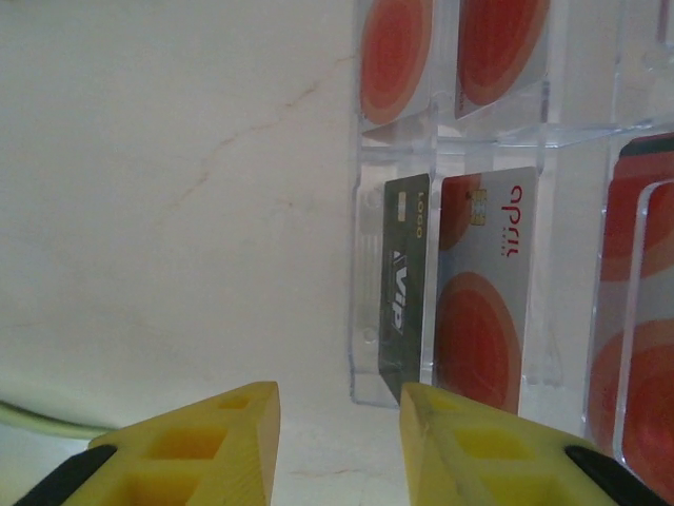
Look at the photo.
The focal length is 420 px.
[request] What's the depth to the credit cards seen at (486,305)? I need it in meters. Roughly is fine. Tell me briefly.
[reply] Depth: 0.13 metres.
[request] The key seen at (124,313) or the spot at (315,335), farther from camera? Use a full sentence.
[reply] I can't answer that: there isn't a key in the photo.
